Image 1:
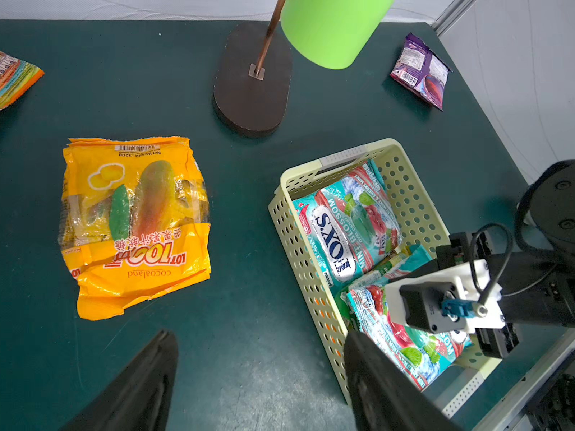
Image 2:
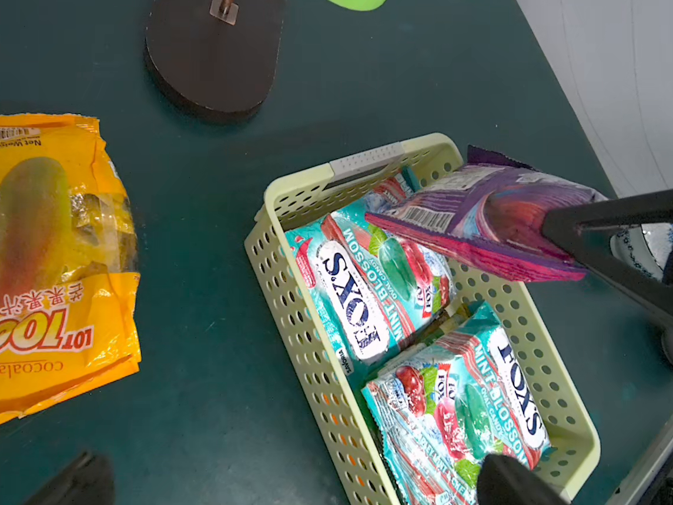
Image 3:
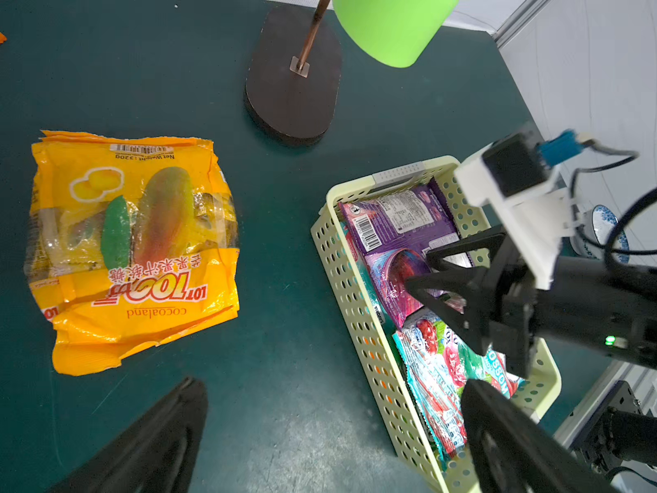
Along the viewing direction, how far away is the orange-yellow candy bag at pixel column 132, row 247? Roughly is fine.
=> Approximately 226 mm.
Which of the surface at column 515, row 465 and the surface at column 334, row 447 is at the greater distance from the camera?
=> The surface at column 334, row 447.
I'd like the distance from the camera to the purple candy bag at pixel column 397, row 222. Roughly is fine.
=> Approximately 303 mm.
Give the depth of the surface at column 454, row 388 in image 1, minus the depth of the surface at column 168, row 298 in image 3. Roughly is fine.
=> 78 mm.
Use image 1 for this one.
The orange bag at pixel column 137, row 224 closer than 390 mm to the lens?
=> Yep.
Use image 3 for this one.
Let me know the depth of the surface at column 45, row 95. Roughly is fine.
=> Approximately 267 mm.
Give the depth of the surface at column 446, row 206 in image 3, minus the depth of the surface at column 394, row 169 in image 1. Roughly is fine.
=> -51 mm.
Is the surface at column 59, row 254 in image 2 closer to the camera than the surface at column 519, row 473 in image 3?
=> Nope.
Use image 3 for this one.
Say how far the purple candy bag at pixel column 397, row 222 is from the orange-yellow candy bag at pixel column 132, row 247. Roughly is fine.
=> Approximately 248 mm.
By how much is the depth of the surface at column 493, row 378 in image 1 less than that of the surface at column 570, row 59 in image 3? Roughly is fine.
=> 149 mm.
